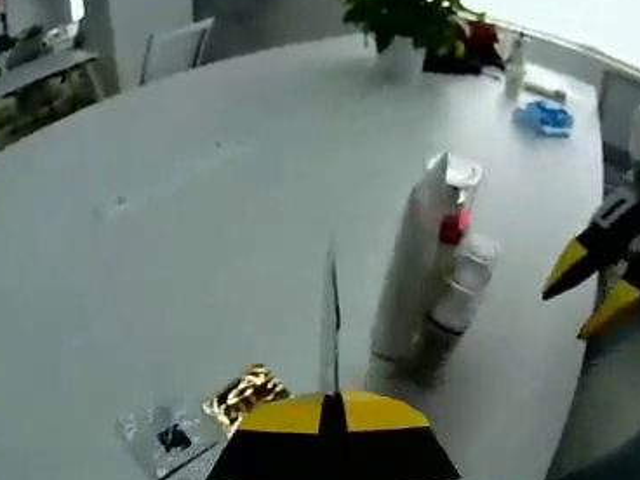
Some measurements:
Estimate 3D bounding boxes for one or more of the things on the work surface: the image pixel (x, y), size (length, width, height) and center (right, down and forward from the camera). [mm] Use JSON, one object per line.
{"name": "white bottle", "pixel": [460, 298], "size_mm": [58, 27, 119], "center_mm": [94, 63, 254]}

